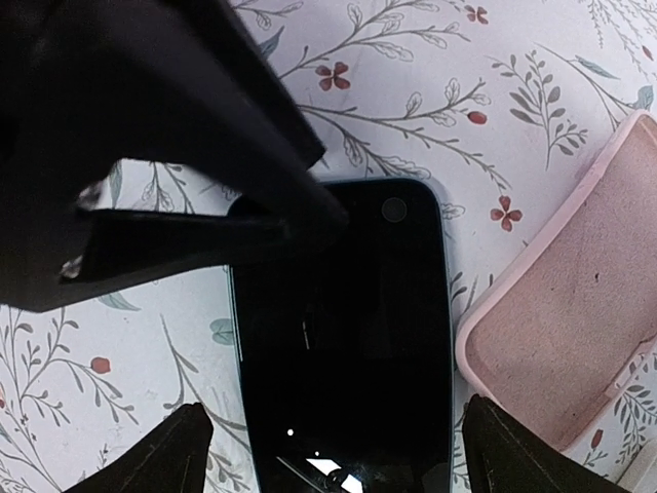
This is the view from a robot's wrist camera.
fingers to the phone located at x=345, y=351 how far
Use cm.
Something like 2.7 centimetres.

